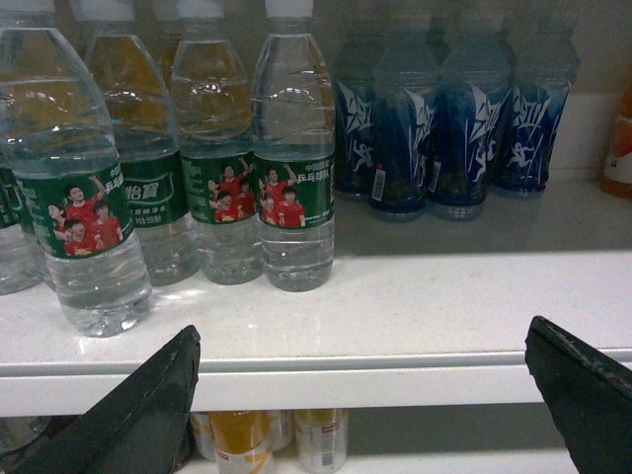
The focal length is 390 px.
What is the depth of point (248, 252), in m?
0.341
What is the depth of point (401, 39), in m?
0.384
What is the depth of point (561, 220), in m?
0.461
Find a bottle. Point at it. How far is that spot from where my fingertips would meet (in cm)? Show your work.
Where the fingertips would meet: pixel (358, 333), depth ≈ 10.1 cm
Bottle: pixel (292, 96), depth ≈ 26.9 cm
Forward = object depth - fingertip depth = 26.9 - 10.1 = 16.8 cm
Right of the fingertips ≈ -3.1 cm
Down from the fingertips ≈ -12.6 cm
Total distance = √(forward² + right² + down²) = √(16.8² + (-3.1)² + (-12.6)²) = 21.2 cm
